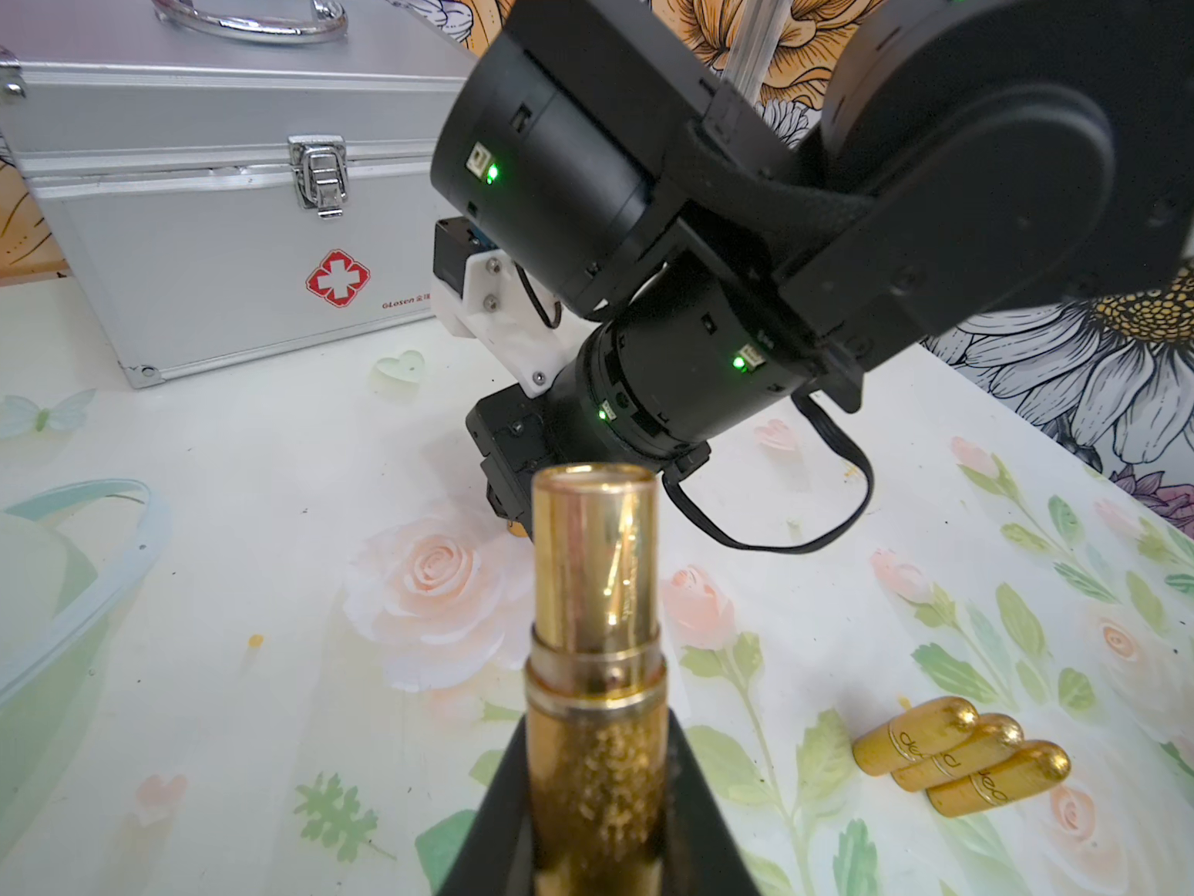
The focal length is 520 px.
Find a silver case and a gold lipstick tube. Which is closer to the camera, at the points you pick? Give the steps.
Silver case: at (152, 117), depth ≈ 24.6 cm
Gold lipstick tube: at (589, 682), depth ≈ 6.3 cm
Compare the depths: 6.3 < 24.6
Closer to the camera: gold lipstick tube
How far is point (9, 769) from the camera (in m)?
0.199
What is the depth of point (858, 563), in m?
0.364
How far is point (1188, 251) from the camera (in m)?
0.109
